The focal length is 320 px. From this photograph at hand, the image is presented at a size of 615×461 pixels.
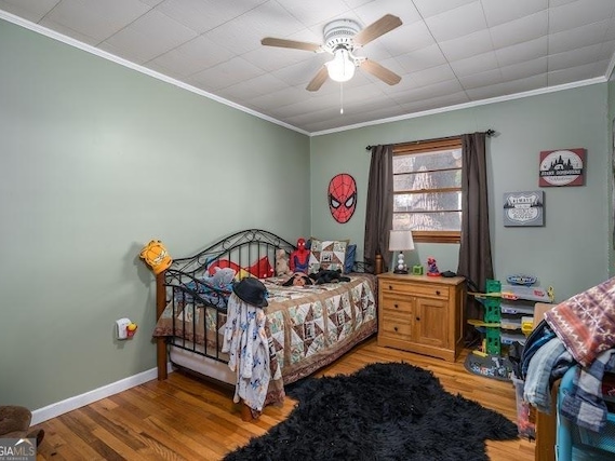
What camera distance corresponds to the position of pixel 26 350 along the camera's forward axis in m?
2.09

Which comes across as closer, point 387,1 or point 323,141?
point 387,1

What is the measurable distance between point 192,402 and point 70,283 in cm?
122

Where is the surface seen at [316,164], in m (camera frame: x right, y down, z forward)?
(0.13, -0.94, 4.55)

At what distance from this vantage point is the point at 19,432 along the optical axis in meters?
1.75

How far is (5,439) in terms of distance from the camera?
1667mm

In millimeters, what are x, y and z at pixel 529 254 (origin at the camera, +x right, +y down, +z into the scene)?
(2182, 234, 3088)

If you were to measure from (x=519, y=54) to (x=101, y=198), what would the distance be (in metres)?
3.37

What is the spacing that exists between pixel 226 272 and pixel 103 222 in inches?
39.1

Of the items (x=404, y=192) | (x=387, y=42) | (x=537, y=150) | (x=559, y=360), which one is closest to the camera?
(x=559, y=360)

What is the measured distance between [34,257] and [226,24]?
1.98 meters

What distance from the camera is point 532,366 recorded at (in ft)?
3.34

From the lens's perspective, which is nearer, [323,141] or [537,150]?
[537,150]

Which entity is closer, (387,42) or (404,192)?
(387,42)

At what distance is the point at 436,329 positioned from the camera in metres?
3.06

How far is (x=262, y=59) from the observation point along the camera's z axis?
2539mm

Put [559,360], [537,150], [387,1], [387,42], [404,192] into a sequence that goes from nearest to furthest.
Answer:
1. [559,360]
2. [387,1]
3. [387,42]
4. [537,150]
5. [404,192]

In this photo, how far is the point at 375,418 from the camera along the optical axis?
2.09 metres

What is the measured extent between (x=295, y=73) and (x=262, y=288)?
188 centimetres

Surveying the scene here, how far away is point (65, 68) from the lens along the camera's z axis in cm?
226

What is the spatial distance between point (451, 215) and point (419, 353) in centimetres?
153

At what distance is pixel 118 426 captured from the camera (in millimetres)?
2051

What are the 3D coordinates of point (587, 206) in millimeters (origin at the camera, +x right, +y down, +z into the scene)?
(2533, -214, 2829)
